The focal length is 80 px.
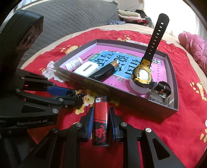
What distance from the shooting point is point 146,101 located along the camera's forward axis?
98 mm

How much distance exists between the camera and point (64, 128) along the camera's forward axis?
0.372 feet

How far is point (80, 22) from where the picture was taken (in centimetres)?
69.1

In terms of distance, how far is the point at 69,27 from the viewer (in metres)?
0.619

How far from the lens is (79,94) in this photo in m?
0.144

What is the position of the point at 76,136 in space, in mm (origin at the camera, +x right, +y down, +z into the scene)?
(-24, 44, 60)

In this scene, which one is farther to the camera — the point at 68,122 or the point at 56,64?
the point at 56,64

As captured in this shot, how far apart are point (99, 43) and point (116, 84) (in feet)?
0.816

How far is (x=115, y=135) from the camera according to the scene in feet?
0.221

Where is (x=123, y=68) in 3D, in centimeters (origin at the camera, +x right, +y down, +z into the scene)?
(5.6, -5.3, 19.4)

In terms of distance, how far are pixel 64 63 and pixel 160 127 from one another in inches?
11.57

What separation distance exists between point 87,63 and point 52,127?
0.164 meters

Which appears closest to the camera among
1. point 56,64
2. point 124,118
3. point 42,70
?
point 124,118

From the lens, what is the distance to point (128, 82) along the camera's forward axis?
0.160 meters

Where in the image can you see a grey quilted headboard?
(77, 14)

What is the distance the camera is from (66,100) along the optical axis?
0.357ft

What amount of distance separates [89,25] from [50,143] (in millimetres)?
1180

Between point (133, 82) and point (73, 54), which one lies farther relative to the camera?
point (73, 54)
